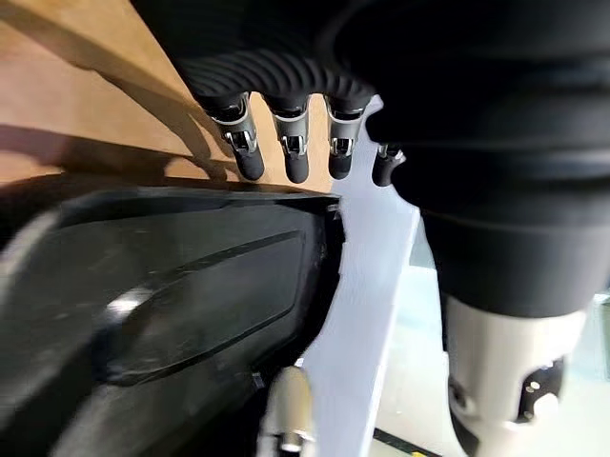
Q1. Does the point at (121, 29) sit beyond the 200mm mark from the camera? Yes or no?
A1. No

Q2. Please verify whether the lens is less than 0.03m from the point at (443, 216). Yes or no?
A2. No

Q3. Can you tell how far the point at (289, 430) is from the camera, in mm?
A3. Approx. 146mm

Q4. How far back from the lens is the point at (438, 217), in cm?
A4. Approx. 6.3cm

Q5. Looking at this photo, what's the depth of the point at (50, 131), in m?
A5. Approx. 0.101m

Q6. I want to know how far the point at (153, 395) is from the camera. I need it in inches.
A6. Approx. 6.5in

